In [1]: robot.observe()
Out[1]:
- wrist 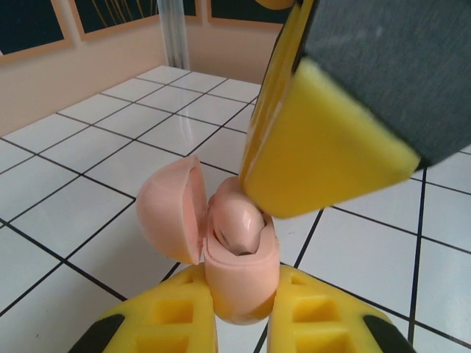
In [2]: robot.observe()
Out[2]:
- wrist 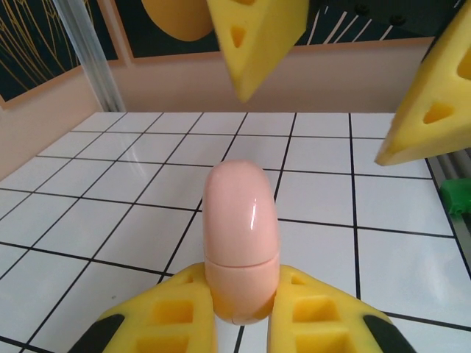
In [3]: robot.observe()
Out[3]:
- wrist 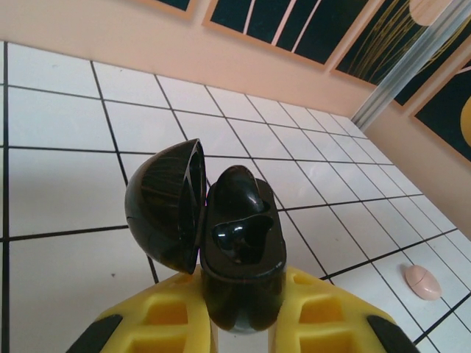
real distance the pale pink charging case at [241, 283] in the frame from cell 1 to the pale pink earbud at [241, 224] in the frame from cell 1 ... 1.4 centimetres.
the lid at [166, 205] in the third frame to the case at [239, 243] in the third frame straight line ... 2.0 centimetres.
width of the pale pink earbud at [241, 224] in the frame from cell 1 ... 1.3 centimetres.
